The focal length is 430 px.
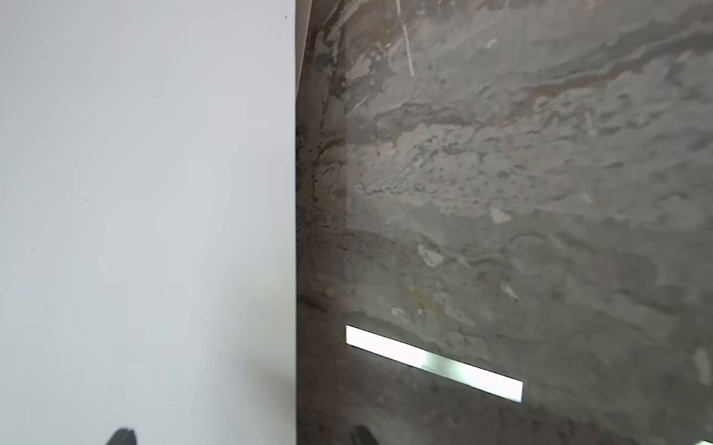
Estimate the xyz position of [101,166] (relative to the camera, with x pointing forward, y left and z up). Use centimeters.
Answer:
(15.1, 10.2, 2.1)

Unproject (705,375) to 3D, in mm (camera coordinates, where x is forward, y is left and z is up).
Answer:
(107, -65, -28)

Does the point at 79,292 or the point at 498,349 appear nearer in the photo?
the point at 498,349

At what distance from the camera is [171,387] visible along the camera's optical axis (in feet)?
0.478

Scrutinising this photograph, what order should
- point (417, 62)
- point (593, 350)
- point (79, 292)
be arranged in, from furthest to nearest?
point (79, 292), point (417, 62), point (593, 350)

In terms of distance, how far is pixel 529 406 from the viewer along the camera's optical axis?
11.6cm

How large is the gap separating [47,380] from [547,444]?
0.607 feet

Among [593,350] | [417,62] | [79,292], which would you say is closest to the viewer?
[593,350]

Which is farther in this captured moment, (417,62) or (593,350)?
(417,62)

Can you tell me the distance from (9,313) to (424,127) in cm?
19.5

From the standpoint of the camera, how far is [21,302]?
0.538 ft

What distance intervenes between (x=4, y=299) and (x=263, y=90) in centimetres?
15.6

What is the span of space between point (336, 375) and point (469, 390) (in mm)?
36

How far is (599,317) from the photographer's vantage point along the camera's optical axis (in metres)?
0.114

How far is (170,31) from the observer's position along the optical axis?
14.5cm

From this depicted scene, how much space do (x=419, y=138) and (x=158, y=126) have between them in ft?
0.302

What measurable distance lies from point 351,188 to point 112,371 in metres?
0.116

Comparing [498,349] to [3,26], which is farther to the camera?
[3,26]

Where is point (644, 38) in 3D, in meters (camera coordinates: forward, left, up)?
(0.116, -0.062, 0.039)

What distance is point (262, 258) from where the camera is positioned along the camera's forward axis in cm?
14.1

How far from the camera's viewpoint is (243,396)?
0.463 feet

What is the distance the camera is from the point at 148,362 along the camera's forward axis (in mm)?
148

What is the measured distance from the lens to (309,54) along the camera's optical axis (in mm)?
146
